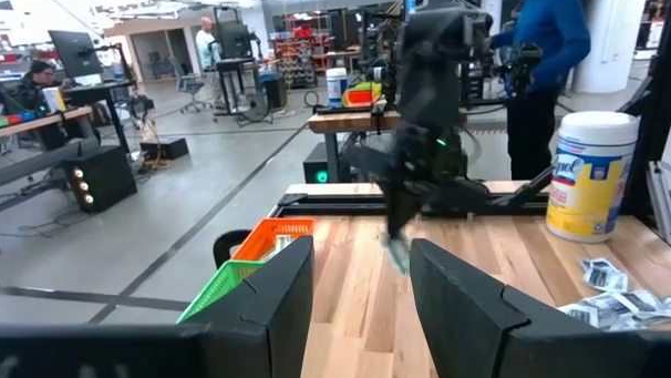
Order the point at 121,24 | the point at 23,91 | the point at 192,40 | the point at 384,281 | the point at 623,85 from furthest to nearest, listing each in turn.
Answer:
1. the point at 192,40
2. the point at 121,24
3. the point at 623,85
4. the point at 23,91
5. the point at 384,281

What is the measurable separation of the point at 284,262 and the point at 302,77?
6211 millimetres

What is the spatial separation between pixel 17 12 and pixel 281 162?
3.447 metres

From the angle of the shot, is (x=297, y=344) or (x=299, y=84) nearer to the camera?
(x=297, y=344)

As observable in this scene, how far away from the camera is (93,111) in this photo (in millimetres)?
3543

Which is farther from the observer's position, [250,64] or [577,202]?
[250,64]

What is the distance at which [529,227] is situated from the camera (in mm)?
693

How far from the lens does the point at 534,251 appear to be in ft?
2.034

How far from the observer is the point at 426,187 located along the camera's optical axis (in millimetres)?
404

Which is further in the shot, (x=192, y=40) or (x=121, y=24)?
(x=192, y=40)

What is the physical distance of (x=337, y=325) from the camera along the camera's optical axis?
0.511 m

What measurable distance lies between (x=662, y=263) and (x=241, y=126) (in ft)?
17.715

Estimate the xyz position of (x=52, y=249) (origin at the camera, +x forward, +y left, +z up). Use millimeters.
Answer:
(2607, 2080, -448)

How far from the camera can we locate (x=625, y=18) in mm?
4405

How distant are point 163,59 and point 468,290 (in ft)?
21.327

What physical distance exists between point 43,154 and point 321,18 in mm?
4213

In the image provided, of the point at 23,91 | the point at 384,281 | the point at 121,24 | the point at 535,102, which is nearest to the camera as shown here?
the point at 384,281

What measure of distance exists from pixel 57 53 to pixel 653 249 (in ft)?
14.301

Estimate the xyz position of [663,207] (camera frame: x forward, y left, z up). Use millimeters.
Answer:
(618, -574, -33)

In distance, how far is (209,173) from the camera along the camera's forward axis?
377.7cm

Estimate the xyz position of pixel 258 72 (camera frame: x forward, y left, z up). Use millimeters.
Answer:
(5786, 1234, 1863)

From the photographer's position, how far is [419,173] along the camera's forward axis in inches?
15.88

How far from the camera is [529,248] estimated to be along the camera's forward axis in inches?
24.74
